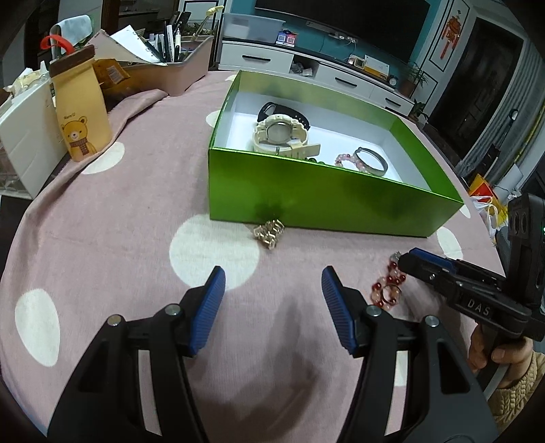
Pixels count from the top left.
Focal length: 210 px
Which object lies further away from the lens, the cream watch at 279,135 or the table at 102,218?
A: the cream watch
B: the table
A
Does pixel 198,69 appear deeper in the image than the small gold trinket at 269,232?
A: No
B: Yes
B
How far is it from the small gold trinket at 269,232 over to the cream watch at 279,135?
A: 6.7 centimeters
B: 13.7 centimeters
B
Is the green box at 324,201 nearer the camera than pixel 300,49 is?
A: Yes
B: No
A
